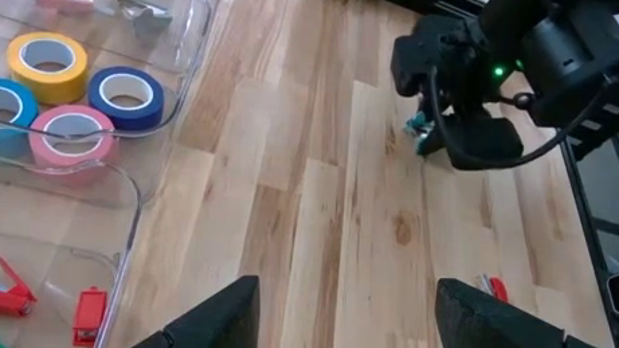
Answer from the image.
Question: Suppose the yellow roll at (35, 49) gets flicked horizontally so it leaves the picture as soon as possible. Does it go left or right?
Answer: left

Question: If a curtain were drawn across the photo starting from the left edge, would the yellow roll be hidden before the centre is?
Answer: yes

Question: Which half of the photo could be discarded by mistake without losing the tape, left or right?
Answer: right

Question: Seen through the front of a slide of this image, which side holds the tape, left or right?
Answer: left

